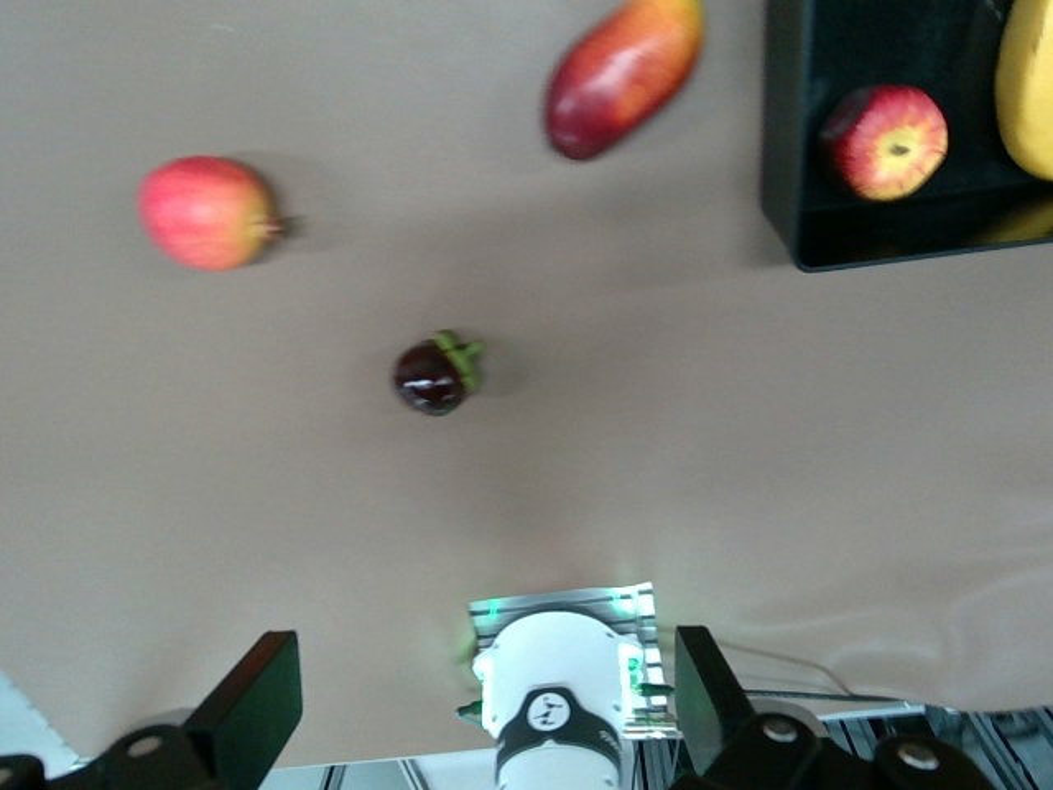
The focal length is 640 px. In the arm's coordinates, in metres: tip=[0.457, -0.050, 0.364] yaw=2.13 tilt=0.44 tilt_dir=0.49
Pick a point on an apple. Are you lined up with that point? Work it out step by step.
Apple: at (886, 140)
Going straight down, the gripper lands at: (531, 239)
Gap right in the picture ≈ 0.221 m
Gap up in the picture ≈ 0.076 m
Picture right, in the arm's axes = (cos(yaw), sin(yaw)) = (cos(2.13), sin(2.13)) = (-0.531, 0.848)
Picture up, in the arm's axes = (-sin(yaw), cos(yaw)) = (-0.848, -0.531)
Move = gap right * picture right + gap up * picture up = 0.221 * (-0.531, 0.848) + 0.076 * (-0.848, -0.531) = (-0.182, 0.147) m
Goal = tip + move = (0.457, -0.050) + (-0.182, 0.147) = (0.275, 0.097) m
Length of the move = sqrt((-0.182)^2 + 0.147^2) = 0.234 m
Lined up (within 0.02 m)? 0.234 >= 0.02, so no
